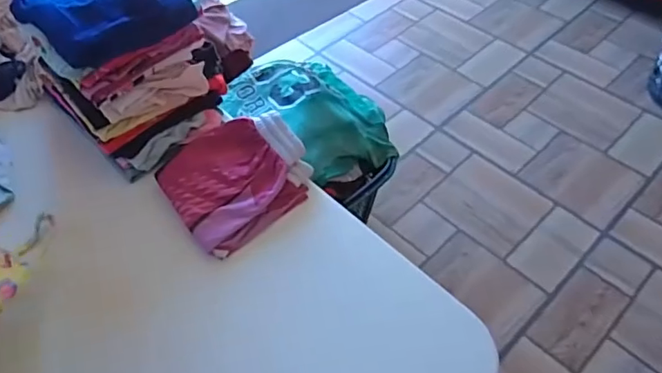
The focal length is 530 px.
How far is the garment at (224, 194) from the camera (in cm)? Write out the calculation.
Opposite edges: (182, 221), (299, 138)
Real span ~ 21.1 cm
Span in pixels = sqrt((299 - 182)**2 + (221 - 138)**2) = 143 px
Distance from the camera = focal length * real span / span in pixels = 530 * 21.1 / 143 = 78.2 cm
